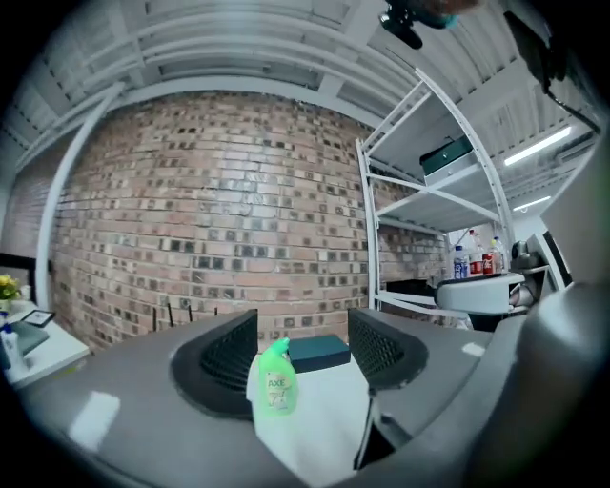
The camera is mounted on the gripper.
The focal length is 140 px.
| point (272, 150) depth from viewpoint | 0.696 m |
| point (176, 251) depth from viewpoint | 0.491 m |
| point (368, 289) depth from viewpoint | 0.724 m |
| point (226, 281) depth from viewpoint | 0.538 m |
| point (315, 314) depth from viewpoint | 0.622 m |
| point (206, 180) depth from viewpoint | 0.571 m |
